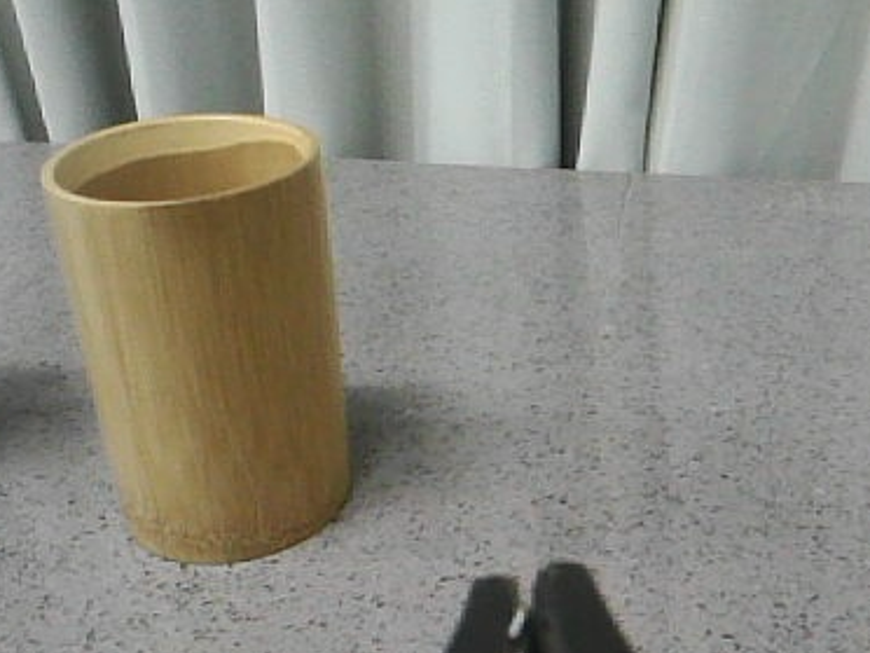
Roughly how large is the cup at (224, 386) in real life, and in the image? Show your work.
True size ≈ 14.8 cm
Opposite edges: (171, 118), (258, 556)
Apparent size = √((258 − 171)² + (556 − 118)²) = 447 px
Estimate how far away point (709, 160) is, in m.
0.692
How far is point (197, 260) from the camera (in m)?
0.327
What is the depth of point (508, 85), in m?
0.685
